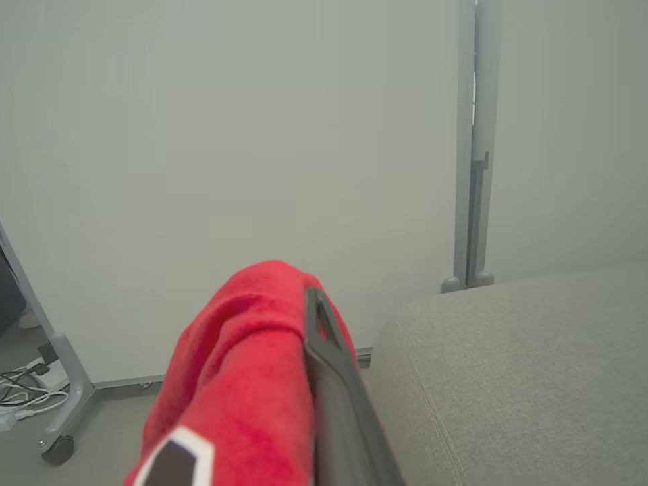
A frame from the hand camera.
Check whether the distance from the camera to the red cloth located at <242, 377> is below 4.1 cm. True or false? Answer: False.
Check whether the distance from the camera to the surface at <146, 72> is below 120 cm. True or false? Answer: True.
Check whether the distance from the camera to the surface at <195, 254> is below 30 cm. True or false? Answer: False.
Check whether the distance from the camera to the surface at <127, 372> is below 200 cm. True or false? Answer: True.
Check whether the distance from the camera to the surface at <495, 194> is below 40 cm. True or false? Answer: False.
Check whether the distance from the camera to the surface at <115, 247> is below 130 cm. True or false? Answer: True.
